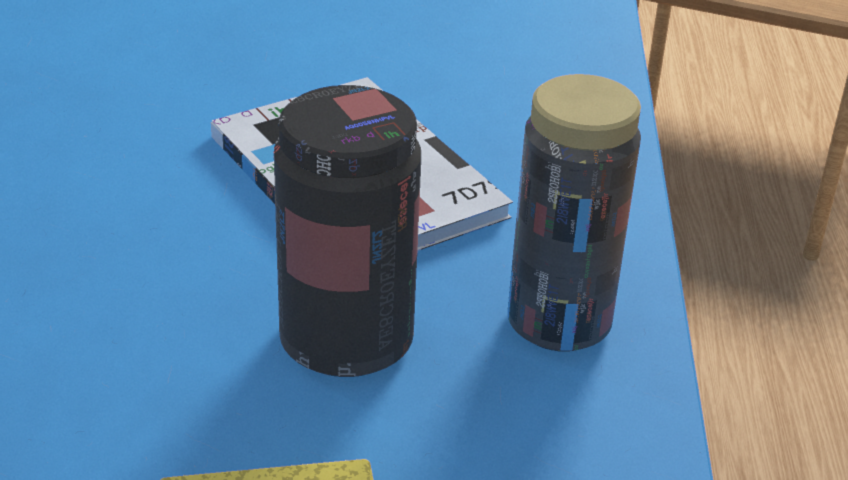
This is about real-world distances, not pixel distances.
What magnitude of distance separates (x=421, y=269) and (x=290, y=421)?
6.01 inches

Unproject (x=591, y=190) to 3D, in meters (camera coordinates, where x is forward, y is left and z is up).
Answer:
(0.710, -0.087, 0.026)

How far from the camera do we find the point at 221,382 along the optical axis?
75.1cm

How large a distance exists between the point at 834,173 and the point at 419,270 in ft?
5.348

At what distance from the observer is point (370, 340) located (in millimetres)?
738

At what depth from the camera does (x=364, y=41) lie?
1.073 metres

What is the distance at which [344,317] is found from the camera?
725 millimetres

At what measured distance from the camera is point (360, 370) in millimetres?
748

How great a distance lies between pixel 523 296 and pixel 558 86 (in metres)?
0.122

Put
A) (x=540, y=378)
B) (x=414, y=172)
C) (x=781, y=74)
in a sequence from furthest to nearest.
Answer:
(x=781, y=74)
(x=540, y=378)
(x=414, y=172)

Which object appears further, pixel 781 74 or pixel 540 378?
pixel 781 74

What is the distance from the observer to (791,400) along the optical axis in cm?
212.0

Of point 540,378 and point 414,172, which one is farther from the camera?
point 540,378

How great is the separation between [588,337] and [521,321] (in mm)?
39

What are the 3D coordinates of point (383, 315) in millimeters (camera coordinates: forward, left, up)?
(732, 22, -40)

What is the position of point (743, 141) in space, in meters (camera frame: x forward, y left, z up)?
(2.731, -0.636, 0.196)

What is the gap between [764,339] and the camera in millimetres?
2237

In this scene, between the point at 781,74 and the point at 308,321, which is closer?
the point at 308,321

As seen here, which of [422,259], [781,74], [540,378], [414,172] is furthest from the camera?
[781,74]

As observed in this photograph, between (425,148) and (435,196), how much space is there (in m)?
0.057

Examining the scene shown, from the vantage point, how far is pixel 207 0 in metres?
1.119

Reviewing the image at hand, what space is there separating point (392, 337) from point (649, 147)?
0.992 feet

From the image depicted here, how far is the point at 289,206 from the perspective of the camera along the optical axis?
69.8 cm
